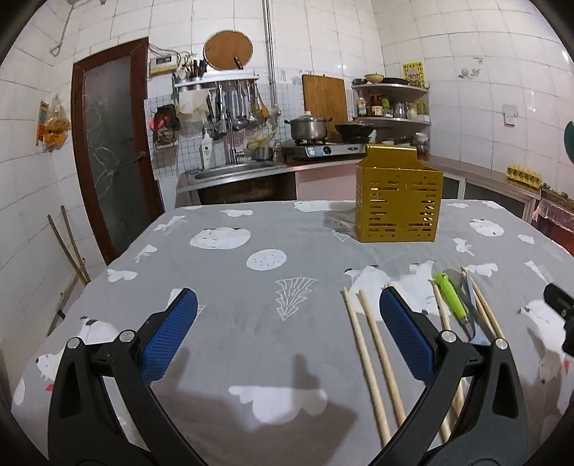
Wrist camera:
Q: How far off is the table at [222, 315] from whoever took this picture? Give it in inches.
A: 9.3 in
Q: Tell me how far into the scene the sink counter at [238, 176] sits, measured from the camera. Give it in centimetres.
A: 103.3 cm
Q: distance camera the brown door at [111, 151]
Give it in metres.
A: 1.137 m
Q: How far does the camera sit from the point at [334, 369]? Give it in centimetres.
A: 16.6 cm
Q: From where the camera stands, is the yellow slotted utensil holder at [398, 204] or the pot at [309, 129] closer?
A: the yellow slotted utensil holder
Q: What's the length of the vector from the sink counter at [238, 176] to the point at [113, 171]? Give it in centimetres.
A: 103.8 cm
